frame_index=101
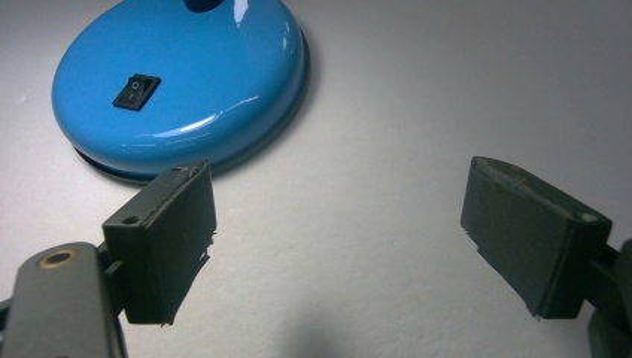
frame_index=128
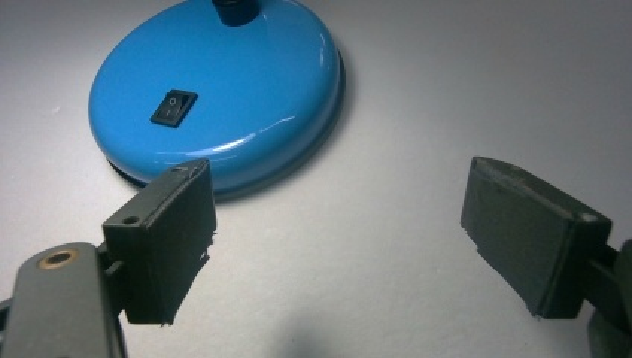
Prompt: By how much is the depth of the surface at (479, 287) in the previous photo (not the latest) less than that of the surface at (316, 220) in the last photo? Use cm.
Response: 2

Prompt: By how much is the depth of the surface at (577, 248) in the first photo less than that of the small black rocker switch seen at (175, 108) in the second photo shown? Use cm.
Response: 9

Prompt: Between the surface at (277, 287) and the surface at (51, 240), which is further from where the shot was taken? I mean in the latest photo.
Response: surface at (51, 240)

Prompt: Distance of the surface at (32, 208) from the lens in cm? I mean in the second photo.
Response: 17

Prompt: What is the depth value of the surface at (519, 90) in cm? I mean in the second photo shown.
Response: 17

